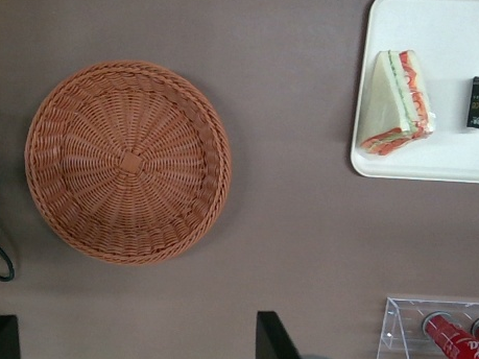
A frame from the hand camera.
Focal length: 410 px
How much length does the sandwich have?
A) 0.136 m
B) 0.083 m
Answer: A
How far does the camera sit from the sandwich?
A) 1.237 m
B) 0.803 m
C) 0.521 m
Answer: C
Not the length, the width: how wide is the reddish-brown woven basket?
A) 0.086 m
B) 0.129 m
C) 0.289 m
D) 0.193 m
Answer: C
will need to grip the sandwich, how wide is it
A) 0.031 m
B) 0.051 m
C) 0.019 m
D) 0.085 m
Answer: D
